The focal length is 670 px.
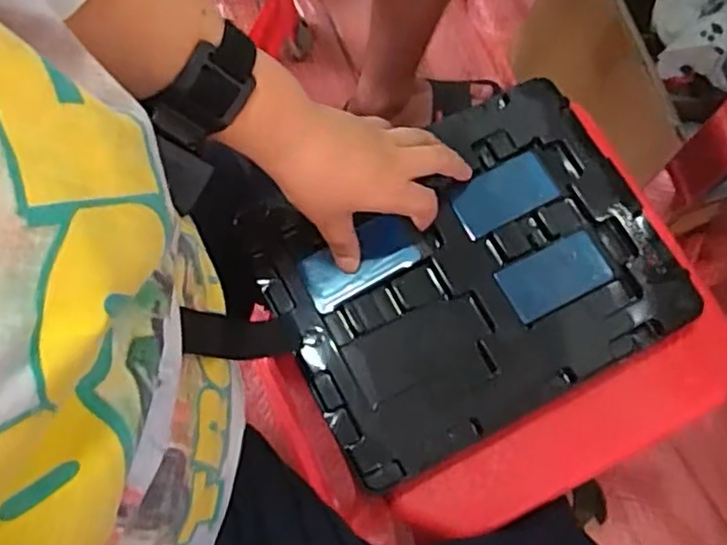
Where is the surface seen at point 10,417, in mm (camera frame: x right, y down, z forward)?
(-93, 38, 178)

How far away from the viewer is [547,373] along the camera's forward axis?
46.5 cm

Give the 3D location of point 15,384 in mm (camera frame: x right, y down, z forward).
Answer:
(-91, 30, 177)

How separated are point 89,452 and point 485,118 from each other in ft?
1.309

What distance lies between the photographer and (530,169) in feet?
1.675

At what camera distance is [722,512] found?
89.9 centimetres

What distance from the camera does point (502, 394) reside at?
457 millimetres

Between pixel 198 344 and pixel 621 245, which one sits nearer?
pixel 198 344

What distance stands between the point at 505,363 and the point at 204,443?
0.225m

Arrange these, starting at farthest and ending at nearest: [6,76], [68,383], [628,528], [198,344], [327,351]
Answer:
[628,528]
[327,351]
[198,344]
[68,383]
[6,76]

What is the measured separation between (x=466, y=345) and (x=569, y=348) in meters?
0.071

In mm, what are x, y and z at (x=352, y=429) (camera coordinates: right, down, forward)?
(-8, 104, 448)

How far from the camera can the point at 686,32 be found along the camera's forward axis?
31.09 inches

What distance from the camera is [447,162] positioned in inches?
18.29

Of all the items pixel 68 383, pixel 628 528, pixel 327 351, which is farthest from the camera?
pixel 628 528

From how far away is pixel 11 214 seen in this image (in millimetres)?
171

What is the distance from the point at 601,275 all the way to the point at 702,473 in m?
0.585

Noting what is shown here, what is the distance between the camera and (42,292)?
18.3cm

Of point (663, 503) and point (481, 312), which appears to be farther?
point (663, 503)

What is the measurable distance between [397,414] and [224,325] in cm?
15.1

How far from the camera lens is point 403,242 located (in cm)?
48.2

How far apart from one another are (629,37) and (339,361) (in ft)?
1.817
